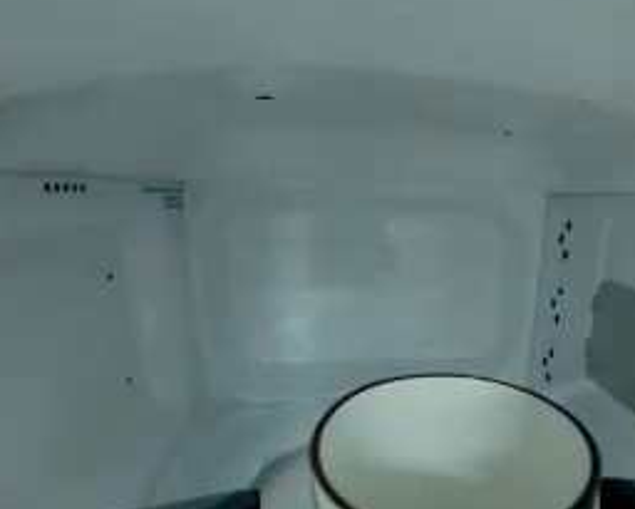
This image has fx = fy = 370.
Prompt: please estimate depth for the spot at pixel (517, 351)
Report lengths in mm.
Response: 279 millimetres

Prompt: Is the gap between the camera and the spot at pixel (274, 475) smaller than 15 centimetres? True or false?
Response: false

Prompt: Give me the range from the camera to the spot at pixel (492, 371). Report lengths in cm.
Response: 28.2 centimetres

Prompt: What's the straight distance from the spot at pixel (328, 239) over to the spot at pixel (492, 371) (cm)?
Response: 17.6 centimetres

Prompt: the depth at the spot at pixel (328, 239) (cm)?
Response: 28.0 centimetres

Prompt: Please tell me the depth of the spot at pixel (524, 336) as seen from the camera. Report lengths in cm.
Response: 27.7 centimetres

